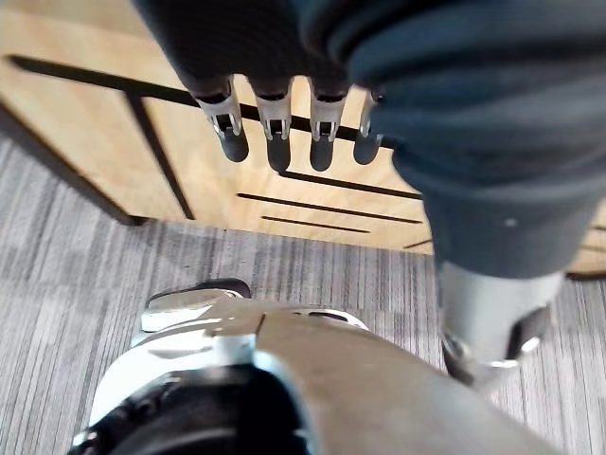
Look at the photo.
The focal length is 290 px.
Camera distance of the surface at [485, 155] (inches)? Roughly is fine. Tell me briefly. The scene depth at the surface at [485, 155] is 2 inches.
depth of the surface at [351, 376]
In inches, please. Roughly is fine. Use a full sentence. The z-distance from the camera to the surface at [351, 376] is 3 inches.
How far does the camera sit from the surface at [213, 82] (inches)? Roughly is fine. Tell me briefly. The depth of the surface at [213, 82] is 4 inches.
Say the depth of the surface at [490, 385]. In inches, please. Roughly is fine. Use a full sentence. The surface at [490, 385] lies at roughly 3 inches from the camera.
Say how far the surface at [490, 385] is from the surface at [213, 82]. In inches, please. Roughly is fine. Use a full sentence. The surface at [490, 385] and the surface at [213, 82] are 5 inches apart.
